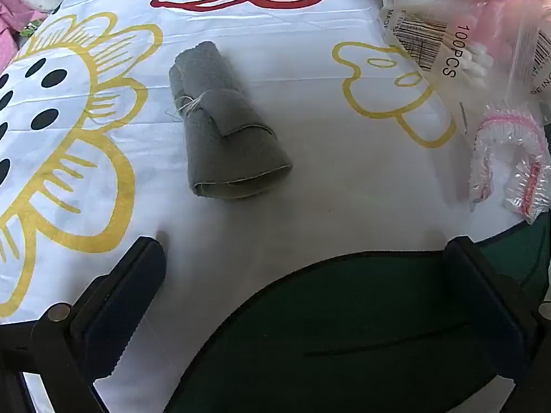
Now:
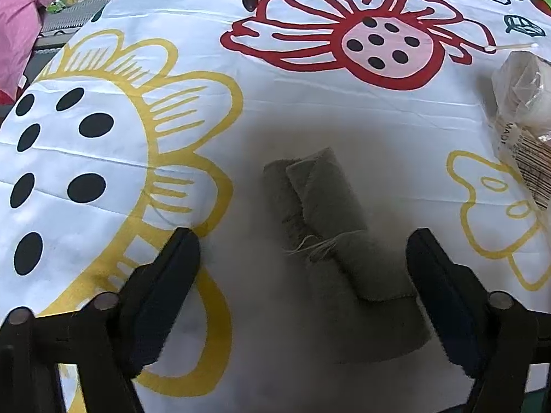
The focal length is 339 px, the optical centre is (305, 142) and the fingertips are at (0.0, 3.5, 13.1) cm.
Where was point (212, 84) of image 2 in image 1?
[140, 32]
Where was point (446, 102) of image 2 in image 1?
[337, 10]
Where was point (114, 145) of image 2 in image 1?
[66, 87]
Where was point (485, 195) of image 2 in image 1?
[370, 71]
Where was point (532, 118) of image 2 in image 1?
out of view
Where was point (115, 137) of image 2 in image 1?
[67, 82]
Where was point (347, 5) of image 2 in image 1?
out of view
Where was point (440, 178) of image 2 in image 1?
[324, 63]
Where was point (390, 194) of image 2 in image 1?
[273, 79]
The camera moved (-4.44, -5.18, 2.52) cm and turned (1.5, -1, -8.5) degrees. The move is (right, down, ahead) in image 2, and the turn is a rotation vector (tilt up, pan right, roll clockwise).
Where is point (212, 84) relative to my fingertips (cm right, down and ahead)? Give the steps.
Same point in image 1: (140, 32)
Lens distortion: too large to triangulate
Estimated depth ~ 17.6 cm
Right of the camera ~ -5.0 cm
Down from the camera ~ -3.1 cm
Offset = (right, down, depth) - fingertips = (-5.0, -3.1, 17.6) - (0.0, 3.5, 13.1) = (-5.0, -6.6, 4.5) cm
Between the fingers? no
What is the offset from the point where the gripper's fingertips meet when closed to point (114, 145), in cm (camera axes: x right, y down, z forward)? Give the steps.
Same point in image 1: (66, 87)
Lens distortion: too large to triangulate
Estimated depth ~ 14.6 cm
Right of the camera ~ -9.3 cm
Down from the camera ~ 0.1 cm
Offset = (right, down, depth) - fingertips = (-9.3, 0.1, 14.6) - (0.0, 3.5, 13.1) = (-9.3, -3.4, 1.5) cm
Between the fingers? no
